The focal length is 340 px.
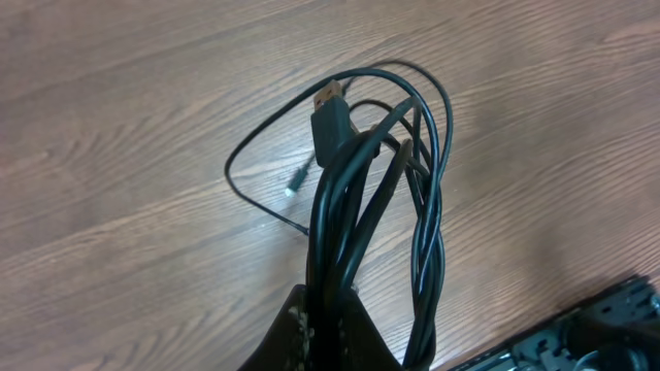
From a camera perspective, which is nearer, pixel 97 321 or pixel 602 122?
pixel 97 321

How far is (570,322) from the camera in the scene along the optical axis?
45.7 cm

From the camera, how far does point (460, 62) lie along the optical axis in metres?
0.539

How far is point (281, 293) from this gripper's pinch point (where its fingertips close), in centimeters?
38.6

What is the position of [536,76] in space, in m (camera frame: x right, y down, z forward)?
(0.340, -0.181, 0.550)

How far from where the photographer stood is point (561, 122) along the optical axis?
1.780ft

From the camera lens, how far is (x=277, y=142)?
488 mm

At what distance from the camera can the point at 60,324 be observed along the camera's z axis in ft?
1.390

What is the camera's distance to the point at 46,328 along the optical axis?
1.382ft

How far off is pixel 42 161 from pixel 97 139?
7.4 cm

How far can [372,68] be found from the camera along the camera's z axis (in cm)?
52.0

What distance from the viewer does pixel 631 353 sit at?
33.6cm

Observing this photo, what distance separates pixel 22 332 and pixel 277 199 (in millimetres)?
359

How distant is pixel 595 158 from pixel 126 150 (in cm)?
72.0

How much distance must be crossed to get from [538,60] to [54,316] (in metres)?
0.808

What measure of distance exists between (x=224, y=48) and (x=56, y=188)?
0.301m

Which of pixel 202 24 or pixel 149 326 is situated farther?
pixel 202 24

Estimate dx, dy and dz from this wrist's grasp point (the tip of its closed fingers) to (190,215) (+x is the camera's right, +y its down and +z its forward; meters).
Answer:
(-0.193, 0.008, 0.365)

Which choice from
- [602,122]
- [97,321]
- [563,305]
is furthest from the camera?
[602,122]

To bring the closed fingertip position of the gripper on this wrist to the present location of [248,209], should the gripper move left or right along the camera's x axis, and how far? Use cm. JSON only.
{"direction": "left", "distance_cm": 11.6}

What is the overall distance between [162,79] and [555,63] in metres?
0.629

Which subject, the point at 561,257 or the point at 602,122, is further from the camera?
the point at 602,122

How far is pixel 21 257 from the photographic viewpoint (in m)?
0.430

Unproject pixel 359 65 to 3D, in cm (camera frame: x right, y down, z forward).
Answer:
(4.4, -18.7, 51.9)

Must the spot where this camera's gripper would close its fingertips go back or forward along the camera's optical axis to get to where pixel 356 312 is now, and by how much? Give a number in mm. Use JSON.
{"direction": "back", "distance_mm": 20}

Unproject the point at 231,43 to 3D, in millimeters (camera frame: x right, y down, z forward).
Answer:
(-150, -215, 503)

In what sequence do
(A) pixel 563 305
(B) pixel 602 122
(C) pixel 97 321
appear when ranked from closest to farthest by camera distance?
(C) pixel 97 321
(A) pixel 563 305
(B) pixel 602 122
